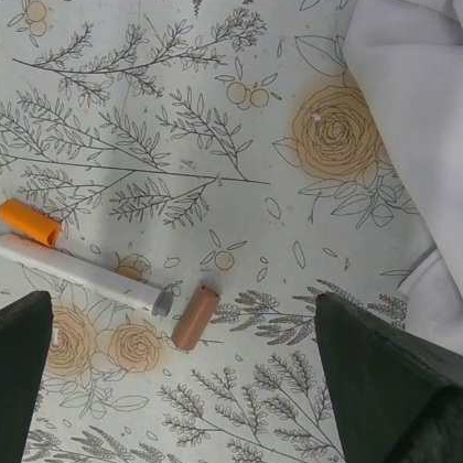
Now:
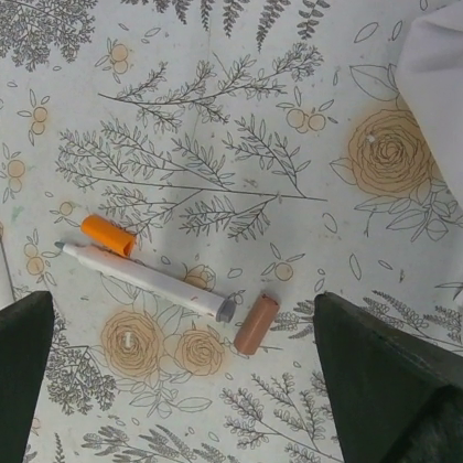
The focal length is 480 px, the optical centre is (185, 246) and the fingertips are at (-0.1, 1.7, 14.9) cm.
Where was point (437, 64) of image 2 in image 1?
[387, 38]
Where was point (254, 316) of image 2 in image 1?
[193, 309]
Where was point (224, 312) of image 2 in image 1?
[161, 305]
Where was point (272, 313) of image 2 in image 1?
[212, 305]
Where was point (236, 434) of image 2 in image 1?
[176, 432]
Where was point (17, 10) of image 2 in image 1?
out of view
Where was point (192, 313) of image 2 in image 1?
[125, 307]
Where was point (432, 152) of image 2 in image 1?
[380, 133]
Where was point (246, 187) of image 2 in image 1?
[183, 169]
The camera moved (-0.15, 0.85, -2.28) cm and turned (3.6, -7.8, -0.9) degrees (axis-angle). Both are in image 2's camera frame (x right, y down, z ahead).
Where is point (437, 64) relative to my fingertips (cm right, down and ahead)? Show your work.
In image 1: (387, 38)
Lens distortion: small
With the camera's turn undone = (387, 38) rotated by (-3.6, 7.8, 0.9) degrees = (466, 64)
Parallax in x = 466 − 437 = 29 px
Pixels from centre = 466 − 185 = 281 px
Depth = (focal length × move right − pixels from centre × move ahead) / parallax = (480 × (-0.15) − 281 × (-2.28)) / 29 = (-72 − (-640.68)) / 29 = 568.68 / 29 = 19.6 cm
Right of the camera = (x − centre x) × depth / focal length = (437 − 185) × 19.6 / 480 = 10.3 cm
Down from the camera = (y − centre y) × depth / focal length = (64 − 246) × 19.6 / 480 = -7.4 cm
From the fingertips = (right, down, depth) − fingertips = (10.3, -7.4, 19.6) − (-0.1, 1.7, 14.9) = (10.4, -9.1, 4.7) cm
Would the fingertips close on that exact spot? no
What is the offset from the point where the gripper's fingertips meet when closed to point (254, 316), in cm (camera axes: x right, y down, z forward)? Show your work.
In image 1: (193, 309)
Lens distortion: small
With the camera's turn undone = (193, 309) rotated by (-3.6, 7.8, 0.9) degrees = (258, 342)
Parallax in y = 342 − 316 = 26 px
Pixels from centre = 342 − 246 = 96 px
Depth = (focal length × move down − pixels from centre × move ahead) / parallax = (480 × 0.85 − 96 × (-2.28)) / 26 = (408 − (-218.88)) / 26 = 626.88 / 26 = 24.1 cm
Right of the camera = (x − centre x) × depth / focal length = (254 − 185) × 24.1 / 480 = 3.5 cm
Down from the camera = (y − centre y) × depth / focal length = (316 − 246) × 24.1 / 480 = 3.5 cm
From the fingertips = (right, down, depth) − fingertips = (3.5, 3.5, 24.1) − (-0.1, 1.7, 14.9) = (3.6, 1.8, 9.2) cm
Would the fingertips close on that exact spot? no
